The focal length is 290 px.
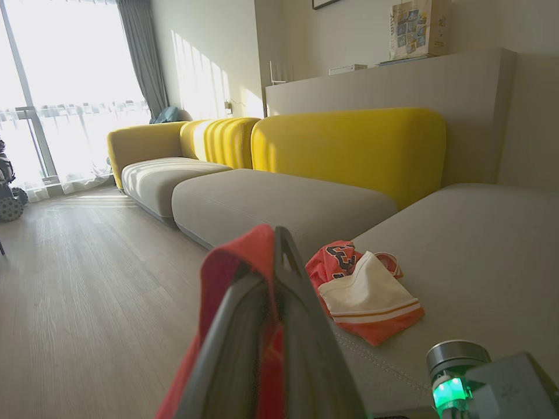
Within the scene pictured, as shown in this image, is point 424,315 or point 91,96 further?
point 91,96

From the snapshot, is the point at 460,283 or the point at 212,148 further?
the point at 212,148

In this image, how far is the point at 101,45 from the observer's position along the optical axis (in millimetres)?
3234

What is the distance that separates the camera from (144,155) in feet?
8.944

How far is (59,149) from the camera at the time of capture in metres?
3.142

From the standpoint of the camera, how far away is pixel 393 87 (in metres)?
1.416

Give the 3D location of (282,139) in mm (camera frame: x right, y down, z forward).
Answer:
(13, -412, 1675)

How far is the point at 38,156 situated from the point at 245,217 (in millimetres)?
3237

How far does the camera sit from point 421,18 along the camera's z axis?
50.94 inches

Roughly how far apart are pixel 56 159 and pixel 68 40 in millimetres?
1355

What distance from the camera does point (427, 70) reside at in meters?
1.277

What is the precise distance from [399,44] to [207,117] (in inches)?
84.66

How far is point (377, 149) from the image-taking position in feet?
3.991

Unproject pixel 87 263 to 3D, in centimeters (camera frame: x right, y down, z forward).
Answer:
(-106.7, 30.0, 156.4)

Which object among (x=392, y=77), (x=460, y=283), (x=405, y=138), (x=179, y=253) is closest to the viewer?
(x=460, y=283)

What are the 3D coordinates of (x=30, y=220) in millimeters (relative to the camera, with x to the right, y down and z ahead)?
(-2181, 96, 2418)

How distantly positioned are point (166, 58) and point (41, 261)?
2924 millimetres

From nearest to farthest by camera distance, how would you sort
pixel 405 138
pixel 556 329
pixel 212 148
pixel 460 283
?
pixel 556 329, pixel 460 283, pixel 405 138, pixel 212 148

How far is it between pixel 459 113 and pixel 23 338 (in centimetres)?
197.9

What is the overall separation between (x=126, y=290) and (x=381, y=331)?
3.955ft

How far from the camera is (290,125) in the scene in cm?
162.2

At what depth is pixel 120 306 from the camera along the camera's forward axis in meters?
1.176

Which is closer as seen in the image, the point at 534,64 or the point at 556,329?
the point at 556,329
